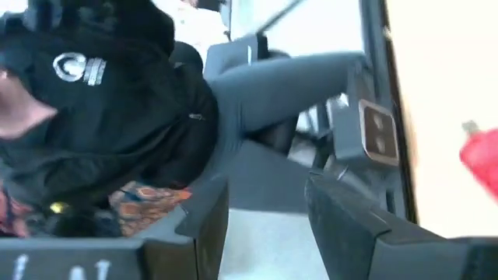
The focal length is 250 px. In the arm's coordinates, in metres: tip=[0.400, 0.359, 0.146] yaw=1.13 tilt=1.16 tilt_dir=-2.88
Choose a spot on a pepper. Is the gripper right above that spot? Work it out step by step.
Pepper: at (482, 159)
Where the gripper would land: (427, 208)
Error right in the picture ~ 0.044 m
Error up in the picture ~ 0.022 m
Picture right, in the arm's axes = (cos(yaw), sin(yaw)) = (cos(1.13), sin(1.13)) = (0.427, 0.904)
Picture up, in the arm's axes = (-sin(yaw), cos(yaw)) = (-0.904, 0.427)
Move = error right * picture right + error up * picture up = 0.044 * (0.427, 0.904) + 0.022 * (-0.904, 0.427) = (-0.001, 0.049) m
Goal = tip + move = (0.400, 0.359) + (-0.001, 0.049) = (0.399, 0.408) m
Length of the move = sqrt((-0.001)**2 + 0.049**2) = 0.049 m
Lined up (within 0.02 m)? 0.049 >= 0.02, so no
